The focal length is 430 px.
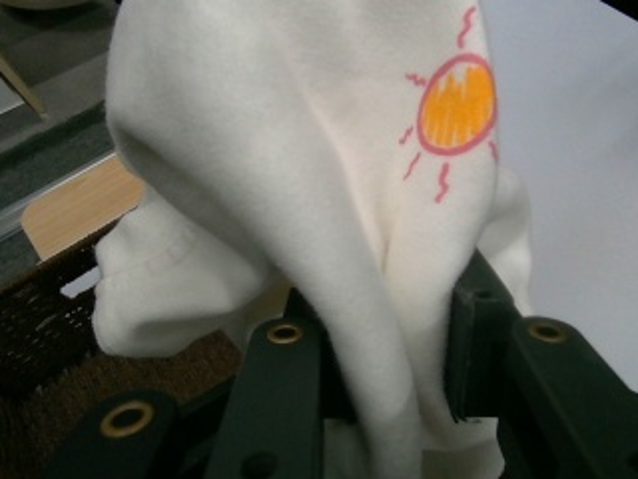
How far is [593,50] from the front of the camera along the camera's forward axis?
0.560 meters

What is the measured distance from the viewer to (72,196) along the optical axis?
50.3 cm

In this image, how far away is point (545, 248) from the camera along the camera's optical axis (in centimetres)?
42.6

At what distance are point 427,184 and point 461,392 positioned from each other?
0.039m

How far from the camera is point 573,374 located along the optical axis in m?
0.059

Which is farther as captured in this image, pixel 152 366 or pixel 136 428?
pixel 152 366

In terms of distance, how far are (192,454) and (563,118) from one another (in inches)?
22.48

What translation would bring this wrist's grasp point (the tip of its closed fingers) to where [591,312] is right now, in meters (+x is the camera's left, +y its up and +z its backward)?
(-0.240, -0.061, -0.278)

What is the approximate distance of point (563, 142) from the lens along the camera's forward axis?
0.489 meters

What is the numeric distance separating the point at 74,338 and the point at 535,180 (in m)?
0.477

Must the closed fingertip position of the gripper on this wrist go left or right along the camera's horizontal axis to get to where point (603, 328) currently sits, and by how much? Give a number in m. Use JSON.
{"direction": "right", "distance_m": 0.247}

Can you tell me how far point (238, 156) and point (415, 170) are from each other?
1.31 inches

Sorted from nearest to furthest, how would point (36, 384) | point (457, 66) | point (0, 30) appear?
point (457, 66) → point (36, 384) → point (0, 30)

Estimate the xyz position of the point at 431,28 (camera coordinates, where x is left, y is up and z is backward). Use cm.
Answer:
(-2.1, 3.9, -8.0)

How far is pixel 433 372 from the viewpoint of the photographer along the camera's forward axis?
83 mm

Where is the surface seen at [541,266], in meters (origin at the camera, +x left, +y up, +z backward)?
(-0.222, -0.027, -0.416)

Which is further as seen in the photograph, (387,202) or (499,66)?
(499,66)

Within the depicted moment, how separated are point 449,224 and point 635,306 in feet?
1.392

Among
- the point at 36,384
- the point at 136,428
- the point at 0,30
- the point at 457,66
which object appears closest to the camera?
the point at 136,428

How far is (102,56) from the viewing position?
1494mm

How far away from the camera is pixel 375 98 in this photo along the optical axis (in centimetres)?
8.3

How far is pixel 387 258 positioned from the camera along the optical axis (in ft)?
0.272

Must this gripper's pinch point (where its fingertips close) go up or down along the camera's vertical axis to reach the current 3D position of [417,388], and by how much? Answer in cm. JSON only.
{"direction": "down", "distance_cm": 2.2}

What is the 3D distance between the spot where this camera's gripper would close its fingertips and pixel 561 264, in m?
0.378

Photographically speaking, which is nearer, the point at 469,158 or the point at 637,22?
the point at 469,158

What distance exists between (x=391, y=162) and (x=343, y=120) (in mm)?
12

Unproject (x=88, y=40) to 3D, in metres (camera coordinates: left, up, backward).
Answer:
(0.790, 0.684, -1.536)
